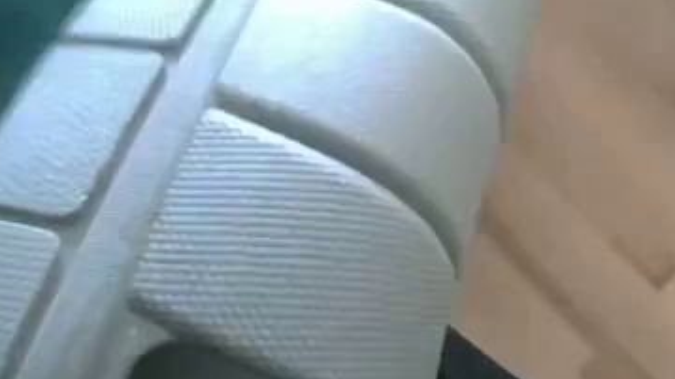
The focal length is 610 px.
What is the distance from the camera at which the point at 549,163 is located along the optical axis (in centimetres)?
32.3

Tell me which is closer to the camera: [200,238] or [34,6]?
[200,238]

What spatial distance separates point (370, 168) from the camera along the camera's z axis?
0.254ft

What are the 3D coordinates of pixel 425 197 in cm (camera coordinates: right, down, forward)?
(1.2, 0.1, 8.0)

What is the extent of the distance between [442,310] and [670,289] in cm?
26.7

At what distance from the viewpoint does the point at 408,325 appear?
3.00 inches

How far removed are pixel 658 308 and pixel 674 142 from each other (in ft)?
0.291

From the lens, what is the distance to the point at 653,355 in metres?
0.289

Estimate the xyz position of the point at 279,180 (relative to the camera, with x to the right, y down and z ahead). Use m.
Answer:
(-0.007, -0.001, 0.074)

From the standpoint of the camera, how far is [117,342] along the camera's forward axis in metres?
0.071

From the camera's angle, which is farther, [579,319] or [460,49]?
[579,319]

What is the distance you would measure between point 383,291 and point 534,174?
26.7 cm

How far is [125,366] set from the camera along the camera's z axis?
71 mm

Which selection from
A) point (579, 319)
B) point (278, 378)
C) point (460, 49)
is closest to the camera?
point (278, 378)

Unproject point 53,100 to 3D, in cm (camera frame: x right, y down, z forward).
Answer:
(-3.7, -1.1, 8.3)

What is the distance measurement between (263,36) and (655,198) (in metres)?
0.289

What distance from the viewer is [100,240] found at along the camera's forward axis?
73 millimetres

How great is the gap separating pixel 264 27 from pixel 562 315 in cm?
26.2

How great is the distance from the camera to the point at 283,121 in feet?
0.254

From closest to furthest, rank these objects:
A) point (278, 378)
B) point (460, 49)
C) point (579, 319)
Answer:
point (278, 378)
point (460, 49)
point (579, 319)

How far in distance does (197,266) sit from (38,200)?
0.022m

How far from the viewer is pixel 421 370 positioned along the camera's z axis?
3.02 inches
